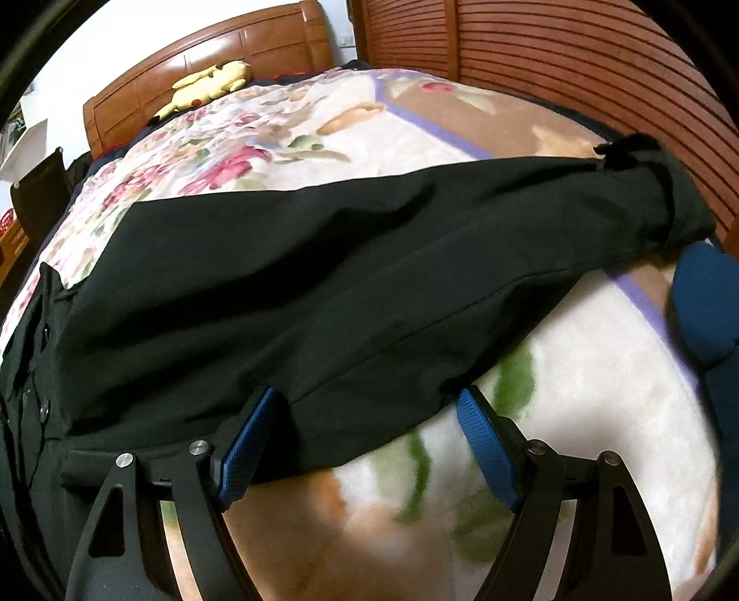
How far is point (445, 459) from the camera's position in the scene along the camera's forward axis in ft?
0.343

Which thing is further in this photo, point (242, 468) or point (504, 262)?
point (504, 262)

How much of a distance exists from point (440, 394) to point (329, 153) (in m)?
0.265

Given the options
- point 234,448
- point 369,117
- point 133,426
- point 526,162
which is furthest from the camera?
point 369,117

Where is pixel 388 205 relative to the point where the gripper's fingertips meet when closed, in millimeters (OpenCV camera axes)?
(9, -91, 4)

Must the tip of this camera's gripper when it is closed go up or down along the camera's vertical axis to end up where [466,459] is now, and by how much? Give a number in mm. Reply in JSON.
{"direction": "down", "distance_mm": 22}

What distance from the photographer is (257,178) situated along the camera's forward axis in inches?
10.39

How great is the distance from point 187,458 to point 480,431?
91 millimetres

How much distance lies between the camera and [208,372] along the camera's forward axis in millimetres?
114

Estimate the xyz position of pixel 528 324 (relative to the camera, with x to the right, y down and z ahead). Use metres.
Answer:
(0.074, 0.004, 0.118)

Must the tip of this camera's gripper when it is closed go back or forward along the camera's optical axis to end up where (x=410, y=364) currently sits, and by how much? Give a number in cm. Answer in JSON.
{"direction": "back", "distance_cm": 2.0}

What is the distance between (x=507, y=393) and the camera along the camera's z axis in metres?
0.111

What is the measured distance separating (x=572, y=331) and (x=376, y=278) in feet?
0.331

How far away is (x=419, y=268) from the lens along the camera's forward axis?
118mm

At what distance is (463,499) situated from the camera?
92mm

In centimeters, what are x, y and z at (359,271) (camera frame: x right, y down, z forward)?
(-0.3, -2.1, 13.2)

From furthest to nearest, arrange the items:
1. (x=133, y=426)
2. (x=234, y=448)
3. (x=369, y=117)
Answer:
(x=369, y=117) → (x=133, y=426) → (x=234, y=448)

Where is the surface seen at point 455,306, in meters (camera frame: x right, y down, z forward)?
(0.034, -0.004, 0.107)

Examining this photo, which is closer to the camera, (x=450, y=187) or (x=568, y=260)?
(x=568, y=260)

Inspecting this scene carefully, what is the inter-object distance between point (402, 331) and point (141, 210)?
15.3 cm

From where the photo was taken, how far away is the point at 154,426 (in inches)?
3.92

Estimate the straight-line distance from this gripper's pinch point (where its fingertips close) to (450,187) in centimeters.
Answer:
11.4

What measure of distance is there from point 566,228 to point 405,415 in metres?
0.119

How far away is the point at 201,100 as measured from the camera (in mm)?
814

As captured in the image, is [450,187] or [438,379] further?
[450,187]

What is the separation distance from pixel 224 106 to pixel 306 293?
1140 mm

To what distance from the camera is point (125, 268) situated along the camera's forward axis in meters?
0.104
